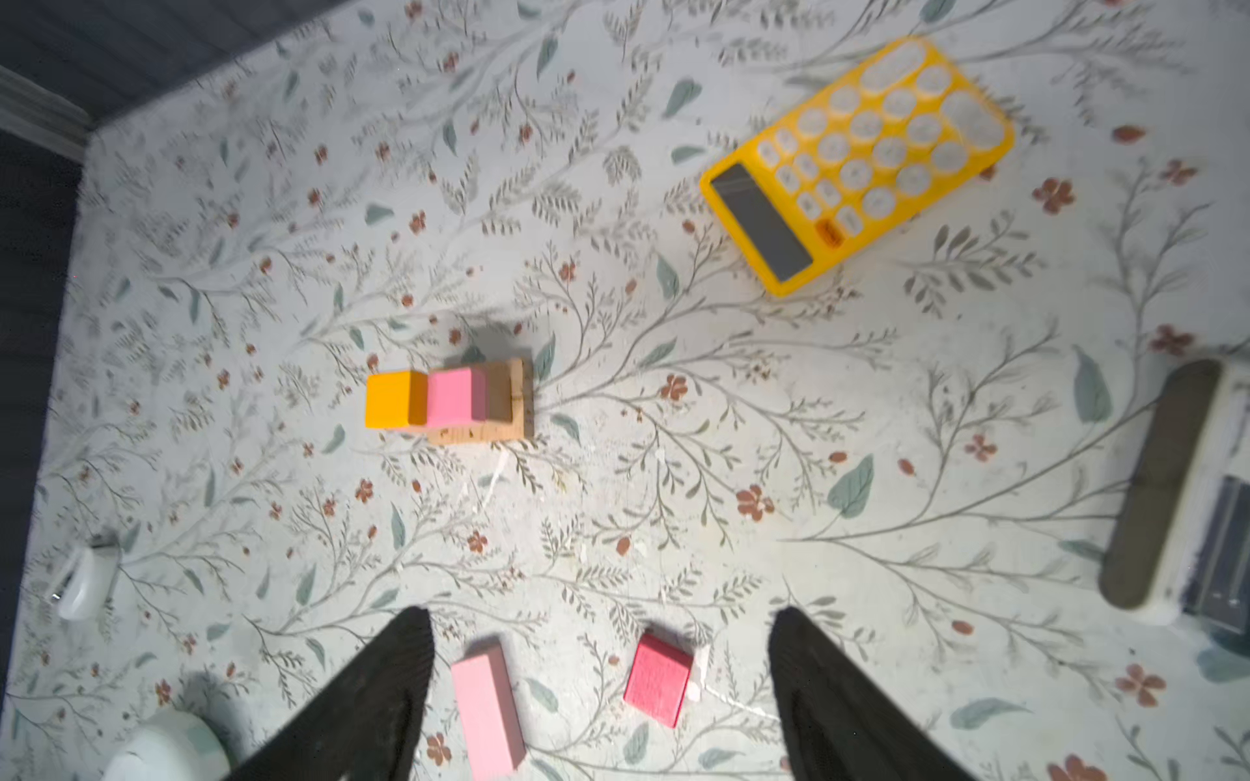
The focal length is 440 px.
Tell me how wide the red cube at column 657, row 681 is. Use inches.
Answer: About 1.2 in across.
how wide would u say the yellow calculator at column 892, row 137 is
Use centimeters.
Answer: My estimate is 8.5 cm.
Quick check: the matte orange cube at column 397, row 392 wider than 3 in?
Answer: no
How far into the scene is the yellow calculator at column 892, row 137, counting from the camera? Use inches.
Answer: It's about 9.3 in away.
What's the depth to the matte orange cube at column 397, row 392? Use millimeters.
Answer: About 241 mm.
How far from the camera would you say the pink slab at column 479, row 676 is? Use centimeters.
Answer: Its depth is about 26.5 cm.
